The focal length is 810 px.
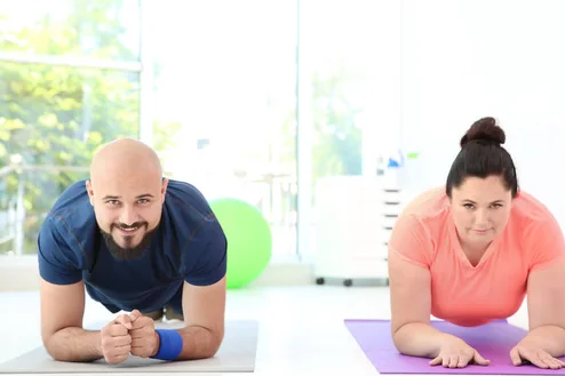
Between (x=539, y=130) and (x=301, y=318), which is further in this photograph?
(x=539, y=130)

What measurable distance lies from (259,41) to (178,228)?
13.0 ft

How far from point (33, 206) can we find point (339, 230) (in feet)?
7.00

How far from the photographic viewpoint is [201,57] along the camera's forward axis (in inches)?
238

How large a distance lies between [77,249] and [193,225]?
343mm

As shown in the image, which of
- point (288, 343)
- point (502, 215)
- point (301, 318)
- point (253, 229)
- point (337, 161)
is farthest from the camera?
point (337, 161)

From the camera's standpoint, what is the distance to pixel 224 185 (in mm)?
6091

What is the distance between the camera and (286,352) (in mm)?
2816

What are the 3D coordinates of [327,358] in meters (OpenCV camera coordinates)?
(0.15, 0.57, 2.70)

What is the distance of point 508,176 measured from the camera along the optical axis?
242 cm

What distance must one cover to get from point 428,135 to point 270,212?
1.33 m

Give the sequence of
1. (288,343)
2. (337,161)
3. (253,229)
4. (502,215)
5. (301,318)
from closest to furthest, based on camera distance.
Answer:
(502,215) → (288,343) → (301,318) → (253,229) → (337,161)

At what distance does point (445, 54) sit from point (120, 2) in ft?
7.87

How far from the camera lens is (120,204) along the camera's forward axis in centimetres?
222

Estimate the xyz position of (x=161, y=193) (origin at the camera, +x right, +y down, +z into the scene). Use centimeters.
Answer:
(-34, 2, 230)

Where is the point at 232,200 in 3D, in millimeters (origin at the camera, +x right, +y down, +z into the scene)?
(-322, 82, 5241)

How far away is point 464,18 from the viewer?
5772mm

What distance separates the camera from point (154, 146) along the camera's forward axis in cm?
597

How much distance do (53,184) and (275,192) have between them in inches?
64.5

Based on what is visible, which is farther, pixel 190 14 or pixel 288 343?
pixel 190 14

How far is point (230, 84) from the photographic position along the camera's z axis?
6120mm

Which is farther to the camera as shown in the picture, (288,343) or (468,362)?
(288,343)

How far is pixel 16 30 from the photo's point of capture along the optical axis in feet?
18.4
